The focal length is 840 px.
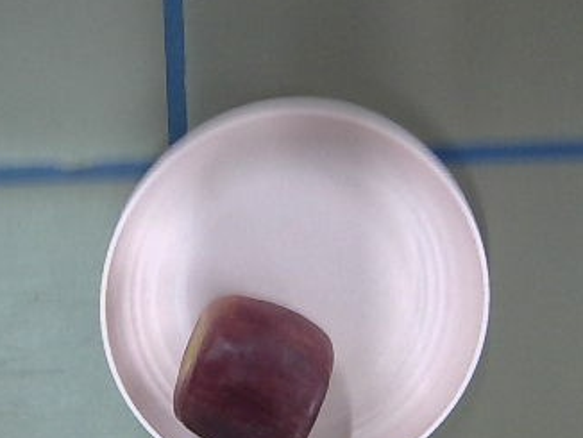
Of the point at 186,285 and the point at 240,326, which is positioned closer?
the point at 240,326

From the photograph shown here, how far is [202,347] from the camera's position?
38.0 cm

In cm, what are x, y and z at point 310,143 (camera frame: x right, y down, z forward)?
(0.9, -3.8, 42.9)

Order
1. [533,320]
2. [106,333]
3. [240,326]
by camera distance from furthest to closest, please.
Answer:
[533,320] > [106,333] > [240,326]

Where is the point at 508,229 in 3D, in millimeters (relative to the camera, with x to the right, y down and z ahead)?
(116, 6, 457)

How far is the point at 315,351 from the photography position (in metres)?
0.39

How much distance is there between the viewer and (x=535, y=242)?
1.510ft

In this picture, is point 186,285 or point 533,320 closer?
point 186,285

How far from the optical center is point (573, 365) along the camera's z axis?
18.70 inches

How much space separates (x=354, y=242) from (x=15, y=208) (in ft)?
0.59

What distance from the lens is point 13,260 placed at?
0.43 m

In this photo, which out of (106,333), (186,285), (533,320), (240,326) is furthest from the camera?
(533,320)

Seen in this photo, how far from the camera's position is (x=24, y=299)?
0.43m

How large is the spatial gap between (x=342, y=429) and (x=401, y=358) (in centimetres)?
5.0

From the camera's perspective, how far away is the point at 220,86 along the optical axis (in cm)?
42.8

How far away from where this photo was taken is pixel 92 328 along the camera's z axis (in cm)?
44.1

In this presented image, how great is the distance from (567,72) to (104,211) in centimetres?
25.0

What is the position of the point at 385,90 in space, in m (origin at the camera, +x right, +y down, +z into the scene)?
(0.048, -0.066, 0.437)

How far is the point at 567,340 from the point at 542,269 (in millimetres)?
44

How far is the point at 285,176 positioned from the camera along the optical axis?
0.44 metres

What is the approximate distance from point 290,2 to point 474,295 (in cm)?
17.6

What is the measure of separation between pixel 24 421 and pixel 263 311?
0.16 metres
